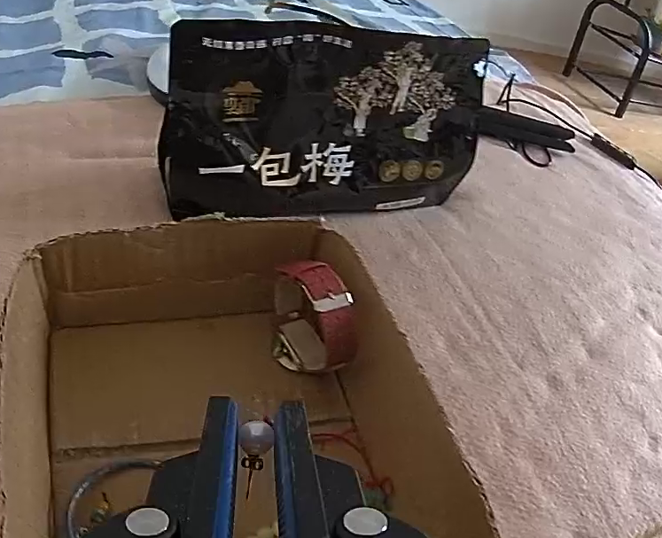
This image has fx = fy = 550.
what is distance of the surface at (614, 68) to the camera
Answer in mm. Digits only.
Answer:
2193
what is distance of the surface at (127, 431) to the camera
Answer in mm. Digits only.
Answer:
242
what is distance of the surface at (13, 41) to the camera
Answer in mm. Digits only.
Answer:
587
what is distance of the surface at (2, 22) to the camera
Answer in mm. Digits only.
Answer:
639
